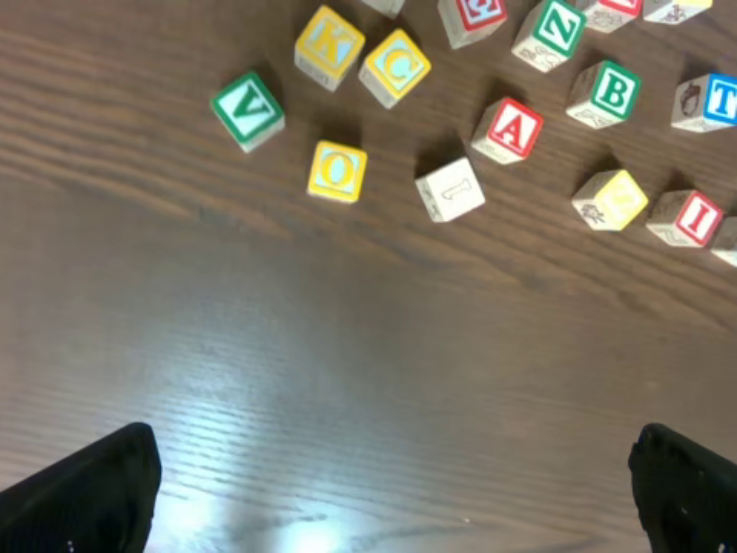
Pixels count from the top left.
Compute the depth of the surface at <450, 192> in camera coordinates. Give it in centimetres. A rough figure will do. 30 centimetres
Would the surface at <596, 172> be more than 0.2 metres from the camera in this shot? yes
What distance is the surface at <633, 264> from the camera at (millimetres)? 361 millimetres
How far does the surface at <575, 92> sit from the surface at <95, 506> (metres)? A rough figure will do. 0.35 metres
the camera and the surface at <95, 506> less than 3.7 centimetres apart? no
